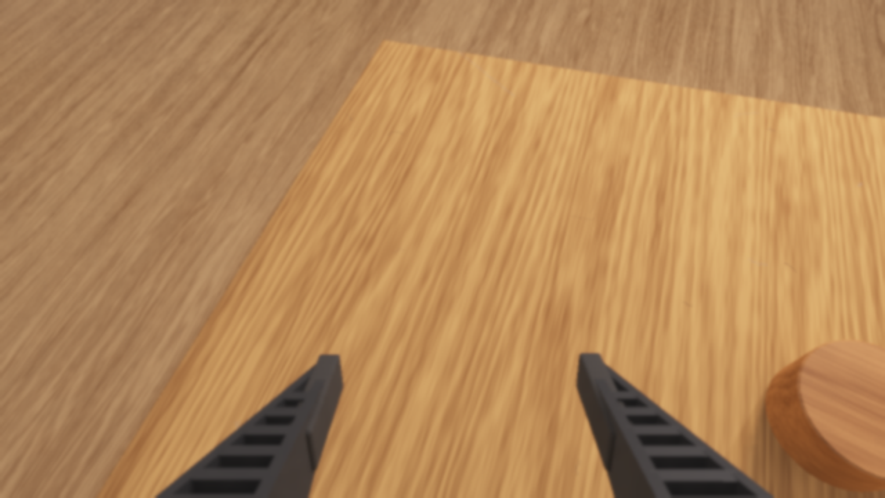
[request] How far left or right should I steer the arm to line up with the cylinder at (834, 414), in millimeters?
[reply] right: 129
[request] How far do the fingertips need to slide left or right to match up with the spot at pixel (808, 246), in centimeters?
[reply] right: 16.4
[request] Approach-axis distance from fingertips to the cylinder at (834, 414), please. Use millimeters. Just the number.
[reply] 29
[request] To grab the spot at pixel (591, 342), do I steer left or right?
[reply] right
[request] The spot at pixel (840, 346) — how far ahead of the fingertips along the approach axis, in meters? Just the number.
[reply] 0.048
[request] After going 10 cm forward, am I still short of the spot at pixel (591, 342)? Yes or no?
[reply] no
